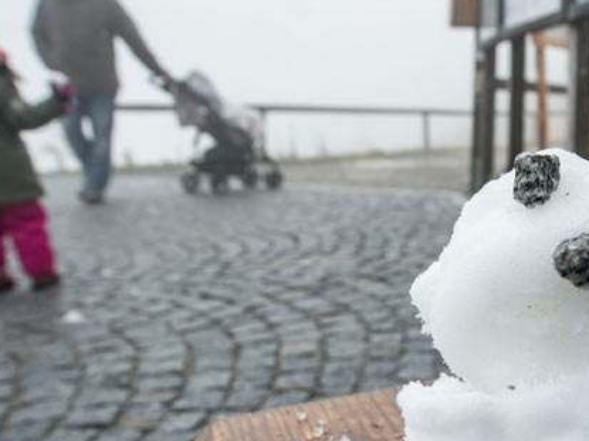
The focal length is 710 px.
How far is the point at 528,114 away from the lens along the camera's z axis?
7098 millimetres

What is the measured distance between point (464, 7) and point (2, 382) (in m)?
4.81

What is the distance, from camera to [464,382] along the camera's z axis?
0.86 m

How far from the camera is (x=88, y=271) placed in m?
5.32

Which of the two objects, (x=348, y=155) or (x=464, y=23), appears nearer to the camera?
(x=464, y=23)

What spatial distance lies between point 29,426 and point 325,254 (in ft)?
8.76

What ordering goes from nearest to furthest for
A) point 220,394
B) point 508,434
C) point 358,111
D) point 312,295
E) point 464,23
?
1. point 508,434
2. point 220,394
3. point 312,295
4. point 464,23
5. point 358,111

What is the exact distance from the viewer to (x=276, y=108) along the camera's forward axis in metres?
12.8

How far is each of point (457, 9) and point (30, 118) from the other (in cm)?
356

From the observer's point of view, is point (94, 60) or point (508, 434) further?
point (94, 60)

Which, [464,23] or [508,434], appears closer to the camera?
[508,434]

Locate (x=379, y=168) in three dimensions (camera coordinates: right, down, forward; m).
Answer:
(1.42, -0.86, 11.82)

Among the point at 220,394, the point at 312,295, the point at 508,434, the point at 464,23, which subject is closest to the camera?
the point at 508,434

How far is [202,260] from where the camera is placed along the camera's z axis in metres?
5.33

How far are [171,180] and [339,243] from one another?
5.73 meters

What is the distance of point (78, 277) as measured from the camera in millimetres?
5184

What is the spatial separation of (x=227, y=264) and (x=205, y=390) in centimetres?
214

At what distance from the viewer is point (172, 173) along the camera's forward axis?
1196cm

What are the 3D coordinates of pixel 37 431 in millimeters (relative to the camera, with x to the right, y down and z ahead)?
(-953, 812, 2880)

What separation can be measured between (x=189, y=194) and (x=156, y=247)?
3163 mm

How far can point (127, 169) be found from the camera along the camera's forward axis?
12.5 m

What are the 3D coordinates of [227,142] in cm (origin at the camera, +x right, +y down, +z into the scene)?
(-74, -91, 898)

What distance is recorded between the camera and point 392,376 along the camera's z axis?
9.63 feet
